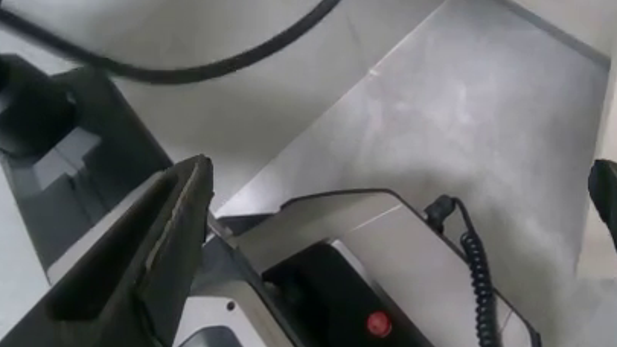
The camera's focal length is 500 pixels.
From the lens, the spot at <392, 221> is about 59.7 cm away.
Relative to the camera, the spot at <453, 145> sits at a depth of 88.5 cm.
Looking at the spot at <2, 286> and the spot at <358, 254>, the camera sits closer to the spot at <358, 254>.
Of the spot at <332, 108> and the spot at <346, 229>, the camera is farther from the spot at <332, 108>.
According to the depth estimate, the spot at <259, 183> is 107.1 cm from the camera.
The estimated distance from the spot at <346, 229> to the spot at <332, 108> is 46.0 cm.
